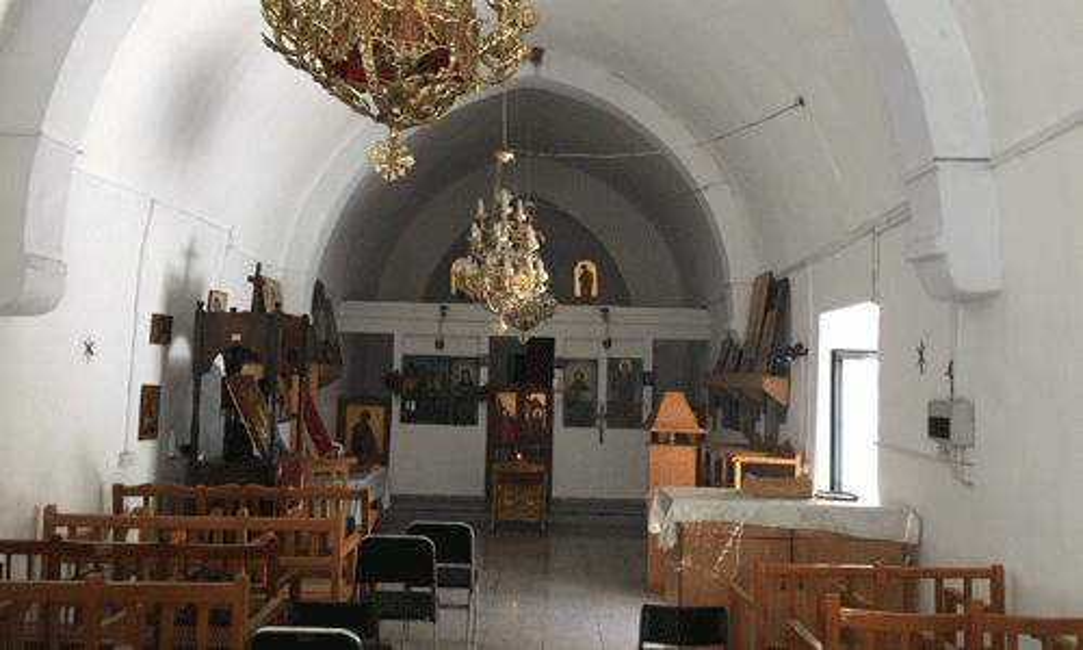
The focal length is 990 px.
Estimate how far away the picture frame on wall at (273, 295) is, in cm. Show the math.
Endpoints: (269, 277), (272, 312)
Real size ≈ 35.5 cm
Size in the image = sqrt((272 - 269)^2 + (312 - 277)^2) = 35 px
Depth = focal length * real size / size in the image = 990 * 35.5 / 35 = 1004.1 cm
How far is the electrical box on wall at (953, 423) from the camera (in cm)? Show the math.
Endpoints: (927, 423), (974, 423)
Real size ≈ 25.8 cm
Size in the image = 974 - 927 = 47 px
Depth = focal length * real size / size in the image = 990 * 25.8 / 47 = 543.4 cm
